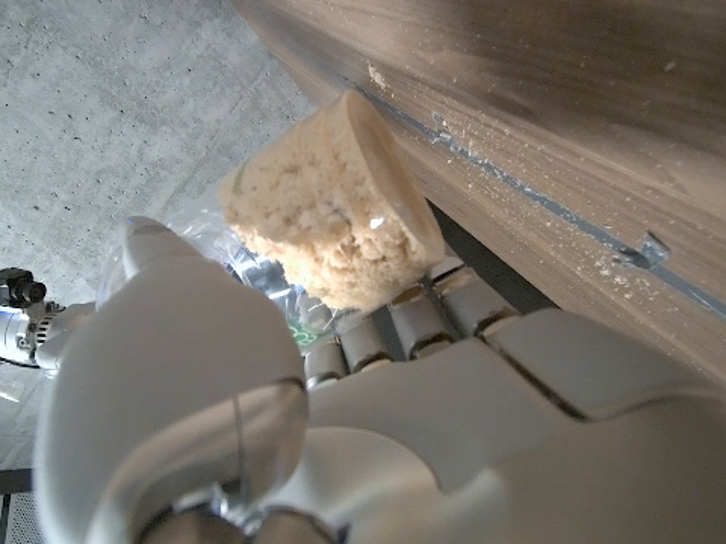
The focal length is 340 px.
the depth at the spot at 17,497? Close to 98.6 cm.
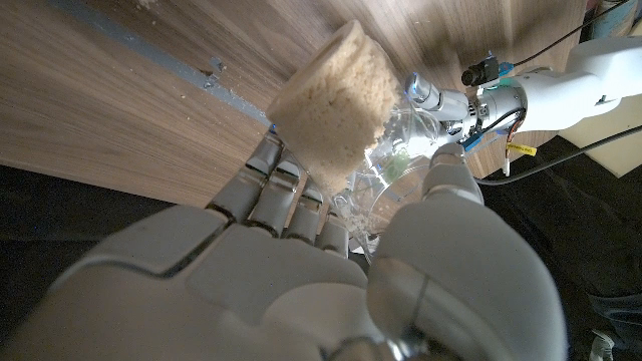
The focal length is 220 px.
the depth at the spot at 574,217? Close to 75.2 cm.
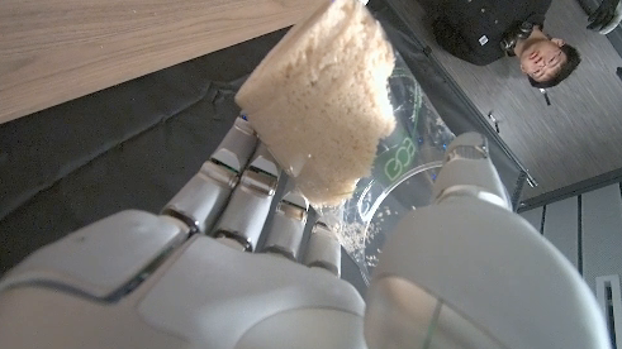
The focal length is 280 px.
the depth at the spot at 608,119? Close to 164.1 cm.
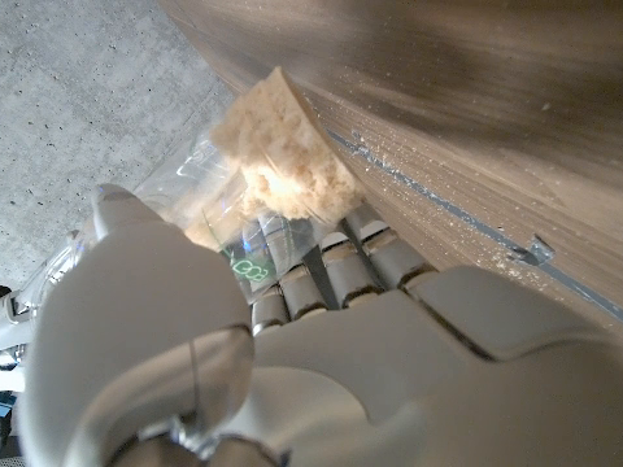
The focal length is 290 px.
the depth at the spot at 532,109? Close to 12.7 cm.
